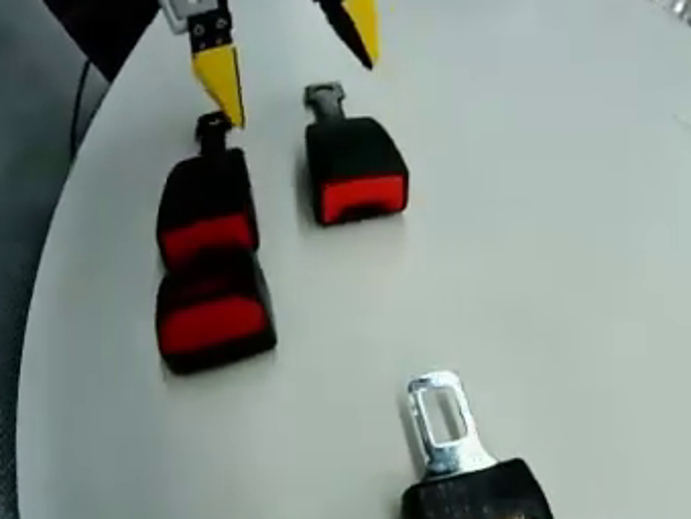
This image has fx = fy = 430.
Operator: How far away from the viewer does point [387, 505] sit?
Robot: 14.7 cm.
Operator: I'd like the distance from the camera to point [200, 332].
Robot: 17.4 cm.
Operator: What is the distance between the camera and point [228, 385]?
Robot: 18.2 cm.
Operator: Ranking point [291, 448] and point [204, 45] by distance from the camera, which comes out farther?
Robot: Point [204, 45].
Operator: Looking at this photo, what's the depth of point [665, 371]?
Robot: 17.5 cm.
